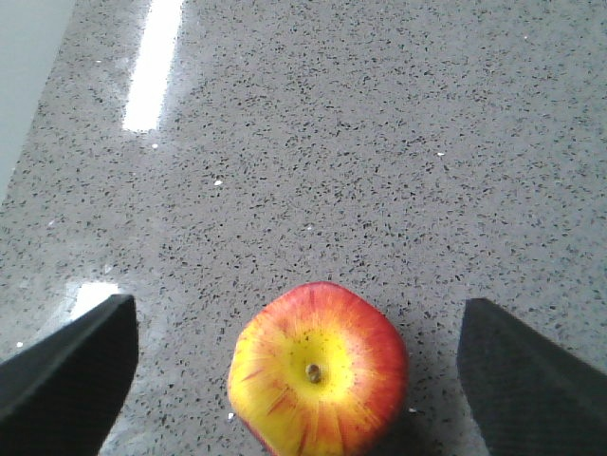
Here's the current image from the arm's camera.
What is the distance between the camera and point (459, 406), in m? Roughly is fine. 0.21 m
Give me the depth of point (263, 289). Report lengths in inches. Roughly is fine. 10 in
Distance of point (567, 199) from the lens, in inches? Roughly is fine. 10 in
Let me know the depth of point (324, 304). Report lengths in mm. 176 mm
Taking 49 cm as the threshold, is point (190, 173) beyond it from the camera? no
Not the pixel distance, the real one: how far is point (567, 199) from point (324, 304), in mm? 168 mm
